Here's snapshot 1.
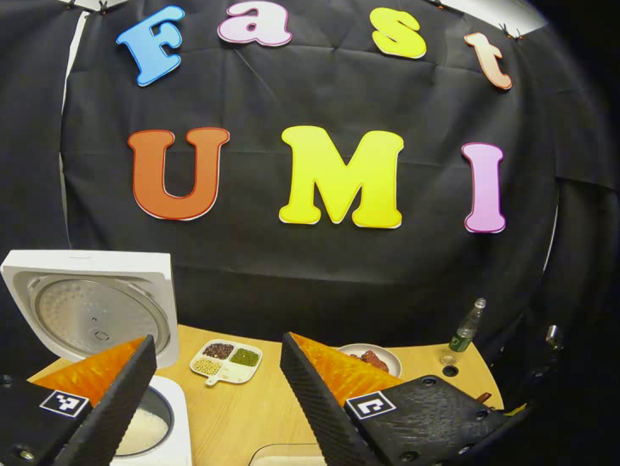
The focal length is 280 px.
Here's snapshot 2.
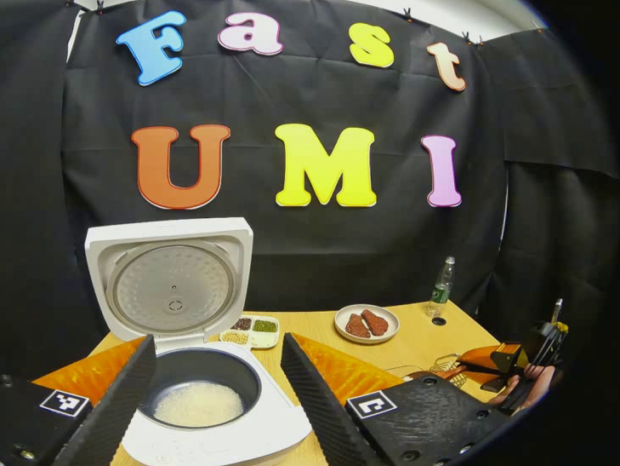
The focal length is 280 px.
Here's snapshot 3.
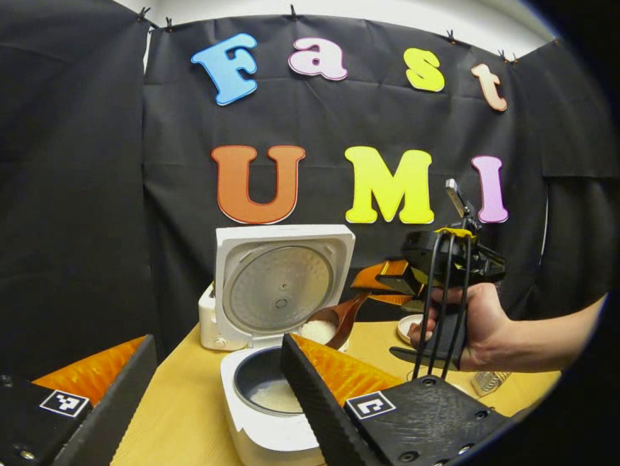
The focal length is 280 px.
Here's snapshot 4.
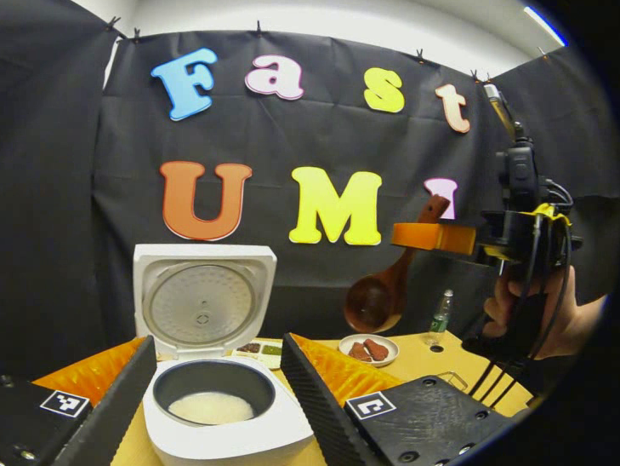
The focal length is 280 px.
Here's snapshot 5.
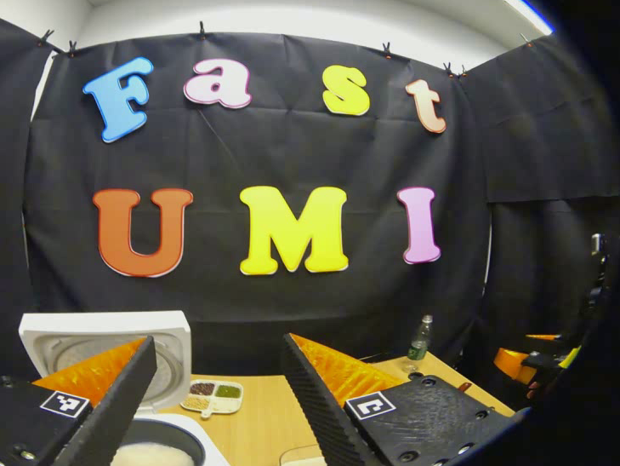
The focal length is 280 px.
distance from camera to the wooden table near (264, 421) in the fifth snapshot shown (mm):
470
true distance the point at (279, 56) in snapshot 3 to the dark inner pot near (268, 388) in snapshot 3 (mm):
1089
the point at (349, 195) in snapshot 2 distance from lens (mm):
848
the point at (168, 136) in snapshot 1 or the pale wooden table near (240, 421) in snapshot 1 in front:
pale wooden table near (240, 421) in snapshot 1
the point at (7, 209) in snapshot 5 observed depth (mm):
388
